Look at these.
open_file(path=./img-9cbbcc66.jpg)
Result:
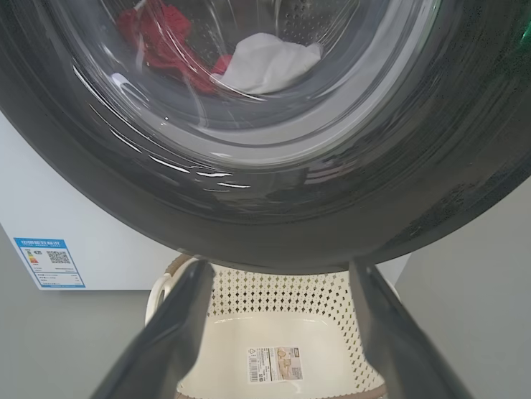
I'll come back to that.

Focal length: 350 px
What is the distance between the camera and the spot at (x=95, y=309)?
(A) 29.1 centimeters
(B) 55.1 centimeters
B
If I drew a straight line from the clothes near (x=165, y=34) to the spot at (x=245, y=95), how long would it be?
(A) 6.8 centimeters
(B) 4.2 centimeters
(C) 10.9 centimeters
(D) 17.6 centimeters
C
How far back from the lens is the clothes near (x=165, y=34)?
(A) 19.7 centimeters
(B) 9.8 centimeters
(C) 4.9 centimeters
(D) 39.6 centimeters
D
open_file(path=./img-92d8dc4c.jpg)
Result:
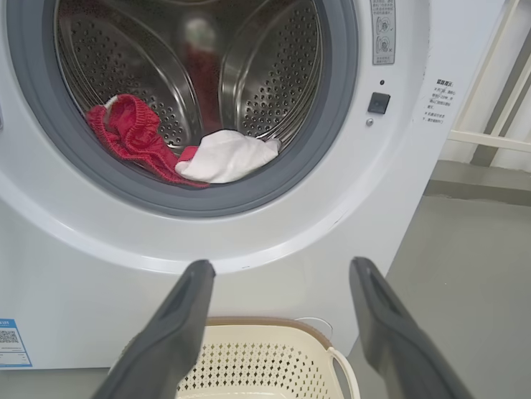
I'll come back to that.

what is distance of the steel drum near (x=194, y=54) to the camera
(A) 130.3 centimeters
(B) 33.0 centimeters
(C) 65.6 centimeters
C
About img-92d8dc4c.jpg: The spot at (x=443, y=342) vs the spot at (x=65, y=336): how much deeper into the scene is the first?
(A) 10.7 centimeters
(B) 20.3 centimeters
B
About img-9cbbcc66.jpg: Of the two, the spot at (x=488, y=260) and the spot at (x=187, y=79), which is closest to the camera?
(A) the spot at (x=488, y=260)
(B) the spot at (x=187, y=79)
B
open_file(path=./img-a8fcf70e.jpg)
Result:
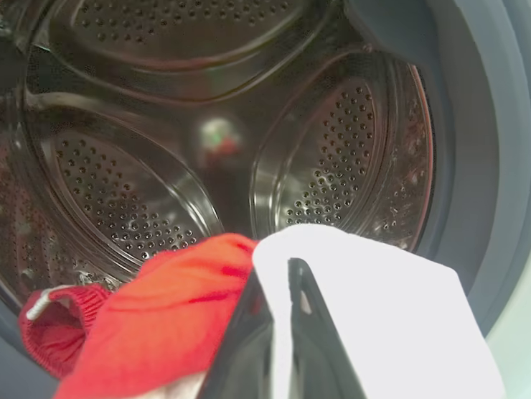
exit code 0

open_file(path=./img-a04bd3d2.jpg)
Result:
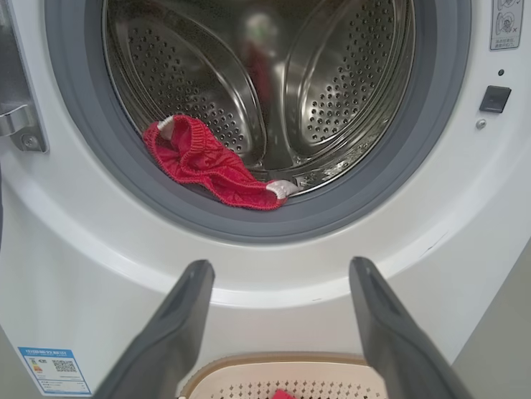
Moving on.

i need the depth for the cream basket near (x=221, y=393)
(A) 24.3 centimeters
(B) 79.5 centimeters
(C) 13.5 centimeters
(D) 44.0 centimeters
D
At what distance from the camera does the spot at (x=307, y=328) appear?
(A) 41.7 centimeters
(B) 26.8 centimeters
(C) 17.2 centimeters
A
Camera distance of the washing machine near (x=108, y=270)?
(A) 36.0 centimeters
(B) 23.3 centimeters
A
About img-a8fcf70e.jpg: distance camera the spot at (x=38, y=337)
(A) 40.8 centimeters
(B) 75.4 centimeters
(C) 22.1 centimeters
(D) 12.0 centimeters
C
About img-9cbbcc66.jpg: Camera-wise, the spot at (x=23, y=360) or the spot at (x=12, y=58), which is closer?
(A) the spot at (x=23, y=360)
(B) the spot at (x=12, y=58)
B
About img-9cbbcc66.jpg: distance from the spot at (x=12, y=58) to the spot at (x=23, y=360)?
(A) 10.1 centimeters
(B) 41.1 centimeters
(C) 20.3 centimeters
B
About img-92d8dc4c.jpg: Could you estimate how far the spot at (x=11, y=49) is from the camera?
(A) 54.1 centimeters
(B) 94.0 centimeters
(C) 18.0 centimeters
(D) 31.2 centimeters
D
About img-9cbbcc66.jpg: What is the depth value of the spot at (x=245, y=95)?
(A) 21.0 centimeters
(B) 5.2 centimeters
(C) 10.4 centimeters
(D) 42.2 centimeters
D
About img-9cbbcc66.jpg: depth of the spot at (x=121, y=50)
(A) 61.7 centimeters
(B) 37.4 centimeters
B
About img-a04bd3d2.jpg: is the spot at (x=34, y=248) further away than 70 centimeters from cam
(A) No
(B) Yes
A
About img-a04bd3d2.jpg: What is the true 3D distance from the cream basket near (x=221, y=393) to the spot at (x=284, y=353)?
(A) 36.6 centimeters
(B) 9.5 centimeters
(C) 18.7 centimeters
B
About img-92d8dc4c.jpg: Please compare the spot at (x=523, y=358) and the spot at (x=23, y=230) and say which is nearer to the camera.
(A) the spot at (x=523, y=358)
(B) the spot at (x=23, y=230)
B
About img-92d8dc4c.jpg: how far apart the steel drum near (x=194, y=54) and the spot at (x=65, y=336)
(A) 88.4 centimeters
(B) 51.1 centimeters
B
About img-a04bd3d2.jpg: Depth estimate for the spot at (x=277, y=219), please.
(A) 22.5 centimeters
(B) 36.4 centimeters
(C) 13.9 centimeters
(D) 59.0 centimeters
B
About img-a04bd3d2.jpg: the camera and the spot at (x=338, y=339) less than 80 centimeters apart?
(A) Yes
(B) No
A
